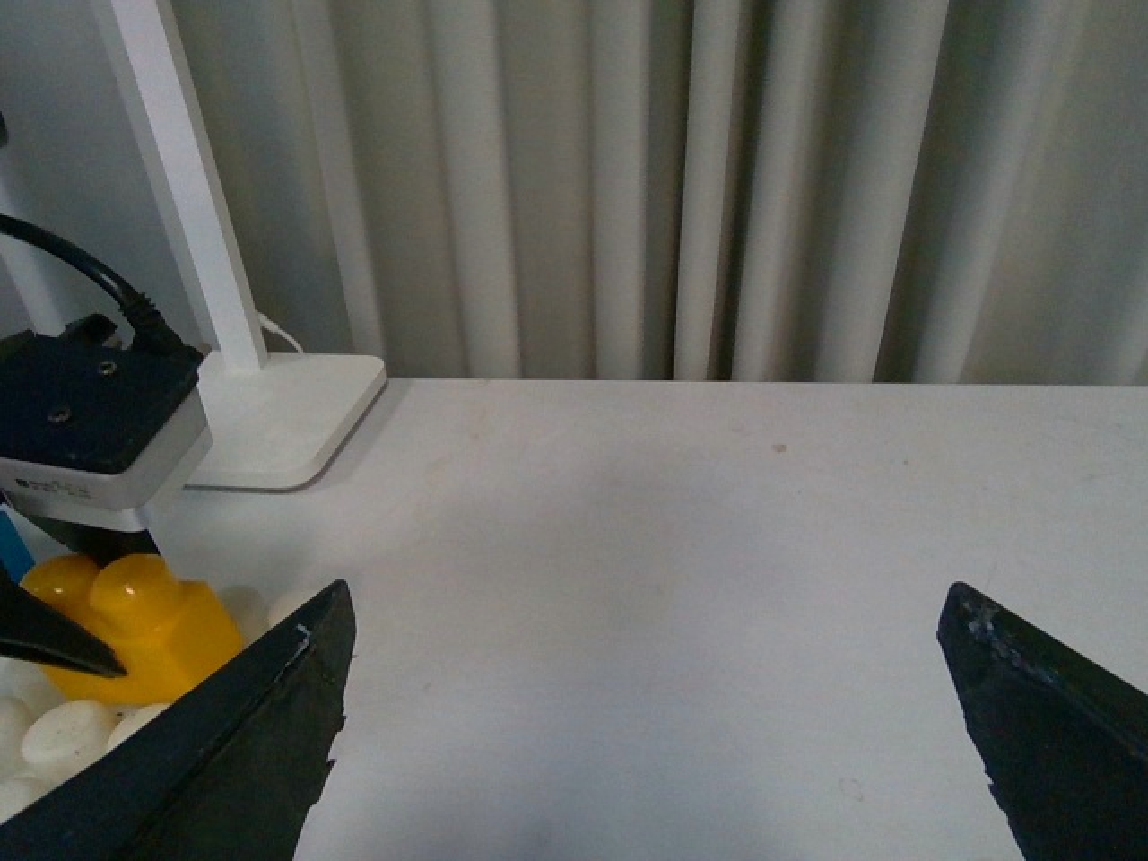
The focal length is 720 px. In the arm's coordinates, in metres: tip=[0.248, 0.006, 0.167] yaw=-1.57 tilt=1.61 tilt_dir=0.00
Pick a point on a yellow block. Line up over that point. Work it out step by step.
Yellow block: pixel (165, 626)
Where the gripper would land: below the image
Error right in the image ≈ -0.155 m
Error up in the image ≈ 0.111 m
Image right, in the arm's axes = (cos(yaw), sin(yaw)) = (cos(-1.57), sin(-1.57)) = (0.001, -1.000)
Image up, in the arm's axes = (-sin(yaw), cos(yaw)) = (1.000, 0.001)
Move = error right × image right + error up × image up = -0.155 × (0.001, -1.000) + 0.111 × (1.000, 0.001) = (0.111, 0.155) m
New position = tip + move = (0.248, 0.006) + (0.111, 0.155) = (0.359, 0.161) m
Length of the move = √(0.111² + 0.155²) = 0.191 m
Lined up already (within 0.02 m)? 0.191 ≥ 0.02, so no
